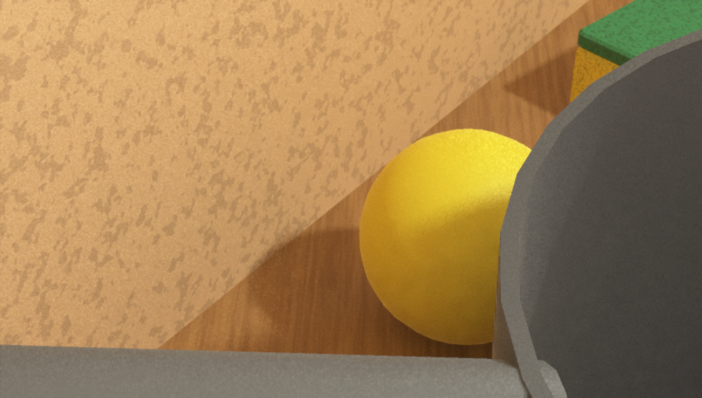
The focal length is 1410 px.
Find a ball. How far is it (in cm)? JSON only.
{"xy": [441, 232], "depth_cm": 34.5}
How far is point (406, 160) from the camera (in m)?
0.361
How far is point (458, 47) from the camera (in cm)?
46.1
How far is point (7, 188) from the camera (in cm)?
30.5
